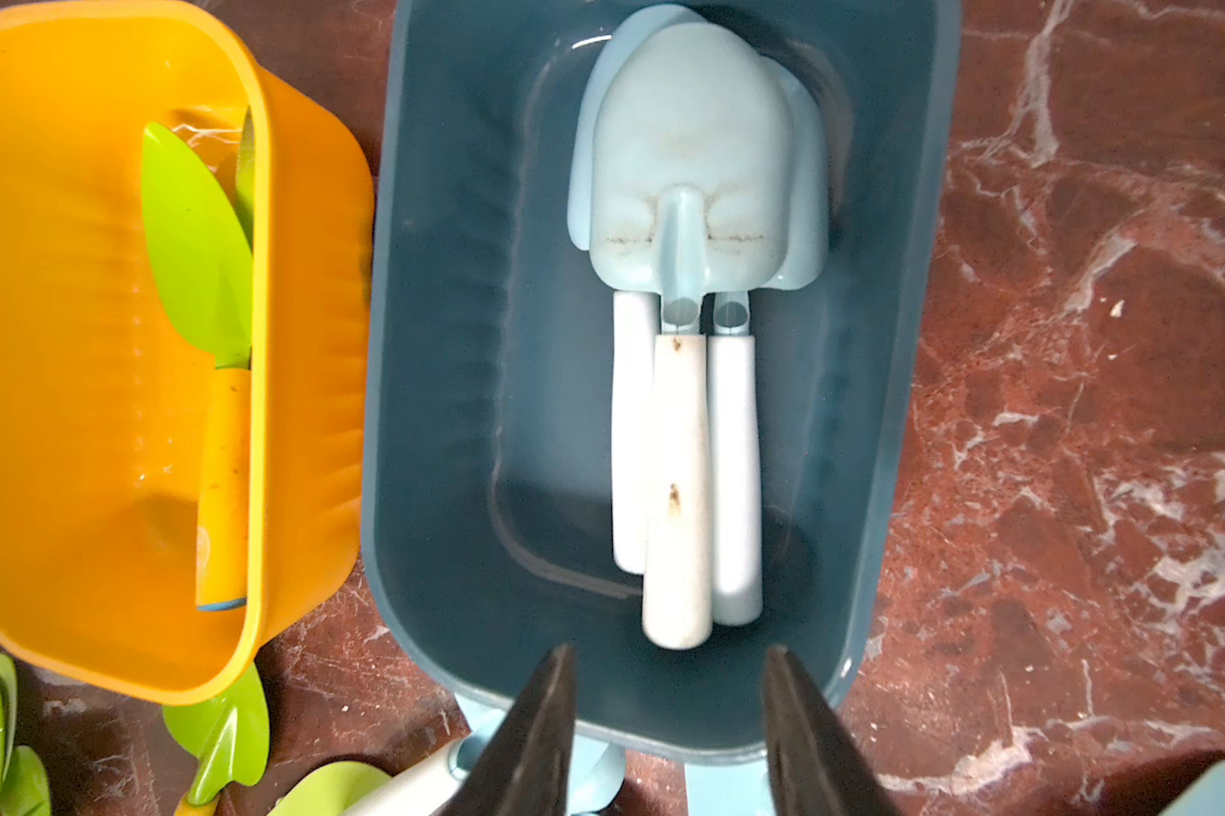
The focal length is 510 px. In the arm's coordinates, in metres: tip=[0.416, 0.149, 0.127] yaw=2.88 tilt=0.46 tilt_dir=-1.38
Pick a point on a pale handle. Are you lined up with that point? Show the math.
Pale handle: pixel (679, 532)
Where the gripper would land: (725, 511)
Offset right in the picture ≈ -0.014 m
Offset up in the picture ≈ -0.003 m
Picture right, in the arm's axes = (cos(yaw), sin(yaw)) = (cos(2.88), sin(2.88)) = (-0.966, 0.259)
Picture up, in the arm's axes = (-sin(yaw), cos(yaw)) = (-0.259, -0.966)
Move = offset right * picture right + offset up * picture up = -0.014 * (-0.966, 0.259) + (-0.003) * (-0.259, -0.966) = (0.014, -0.001) m
Goal = tip + move = (0.416, 0.149) + (0.014, -0.001) = (0.430, 0.148) m
Distance to move = sqrt(0.014^2 + (-0.001)^2) = 0.014 m
Lined up (within 0.02 m)? 0.014 < 0.02, so yes
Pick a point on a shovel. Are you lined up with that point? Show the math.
Shovel: pixel (220, 728)
Where the gripper would land: (725, 511)
Offset right in the picture ≈ -0.268 m
Offset up in the picture ≈ -0.134 m
Picture right, in the arm's axes = (cos(yaw), sin(yaw)) = (cos(2.88), sin(2.88)) = (-0.966, 0.259)
Picture up, in the arm's axes = (-sin(yaw), cos(yaw)) = (-0.259, -0.966)
Move = offset right * picture right + offset up * picture up = -0.268 * (-0.966, 0.259) + (-0.134) * (-0.259, -0.966) = (0.294, 0.060) m
Goal = tip + move = (0.416, 0.149) + (0.294, 0.060) = (0.710, 0.209) m
Distance to move = sqrt(0.294^2 + 0.060^2) = 0.300 m
Lined up (within 0.02 m)? 0.300 >= 0.02, so no
